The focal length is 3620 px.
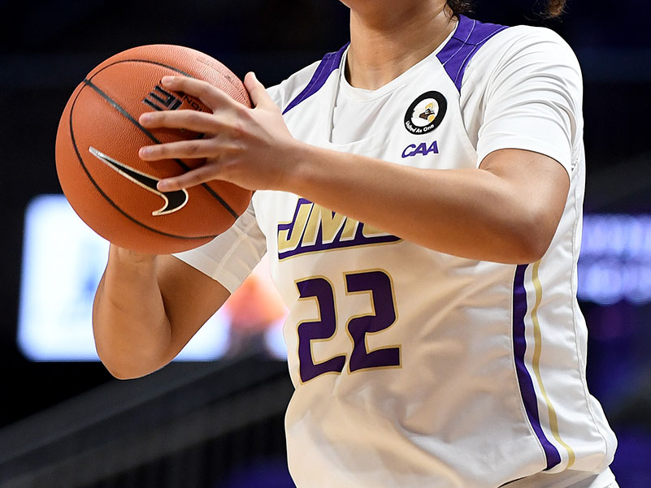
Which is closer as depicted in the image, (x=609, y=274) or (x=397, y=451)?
(x=397, y=451)

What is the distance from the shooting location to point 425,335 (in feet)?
19.7

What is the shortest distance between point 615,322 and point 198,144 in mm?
19895

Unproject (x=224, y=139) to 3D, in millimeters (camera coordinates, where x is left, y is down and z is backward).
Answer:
(143, -149, -5145)

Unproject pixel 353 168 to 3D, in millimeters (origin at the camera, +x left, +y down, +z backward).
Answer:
(-41, -110, -5273)

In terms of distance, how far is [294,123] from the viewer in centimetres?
674

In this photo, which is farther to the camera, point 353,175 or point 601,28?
point 601,28

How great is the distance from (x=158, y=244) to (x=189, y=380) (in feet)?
59.5

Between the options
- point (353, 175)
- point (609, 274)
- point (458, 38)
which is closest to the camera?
point (353, 175)

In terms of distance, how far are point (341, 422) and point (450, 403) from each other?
0.77ft

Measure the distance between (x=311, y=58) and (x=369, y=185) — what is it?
21.4 meters

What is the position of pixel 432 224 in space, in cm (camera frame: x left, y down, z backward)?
(-16, -3, -535)

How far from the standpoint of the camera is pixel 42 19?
1157 inches

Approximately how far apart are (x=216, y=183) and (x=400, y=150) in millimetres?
428

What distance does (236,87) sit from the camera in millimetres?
5902

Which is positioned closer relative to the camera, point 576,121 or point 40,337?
point 576,121

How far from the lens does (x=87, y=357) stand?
27.4 m

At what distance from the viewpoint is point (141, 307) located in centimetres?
661

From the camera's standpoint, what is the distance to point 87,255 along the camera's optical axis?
2706 cm

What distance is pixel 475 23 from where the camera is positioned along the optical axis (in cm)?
657

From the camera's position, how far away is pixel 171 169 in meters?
5.46

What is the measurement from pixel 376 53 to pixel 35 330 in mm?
20870

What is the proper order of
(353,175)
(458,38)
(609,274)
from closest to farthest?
(353,175)
(458,38)
(609,274)
